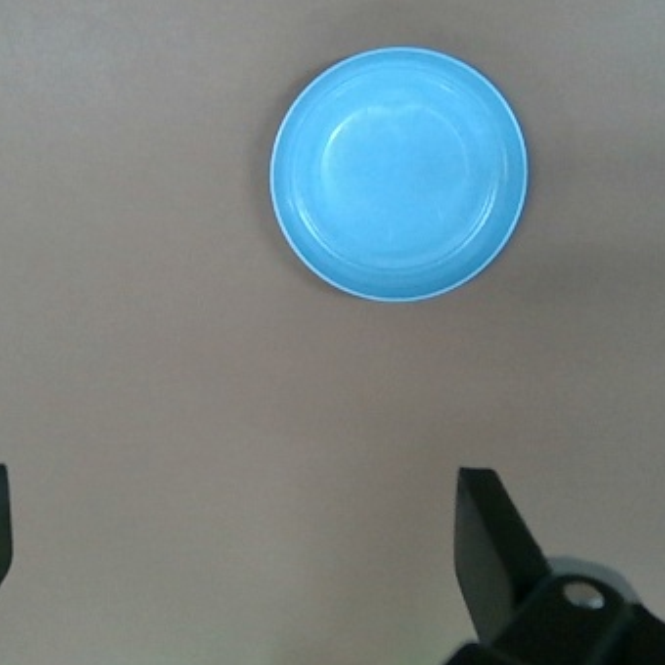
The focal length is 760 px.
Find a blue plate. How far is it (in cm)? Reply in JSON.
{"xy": [398, 167], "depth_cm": 61.2}
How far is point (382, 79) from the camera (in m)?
0.596
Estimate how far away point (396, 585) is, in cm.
67.8
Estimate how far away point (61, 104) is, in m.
0.618
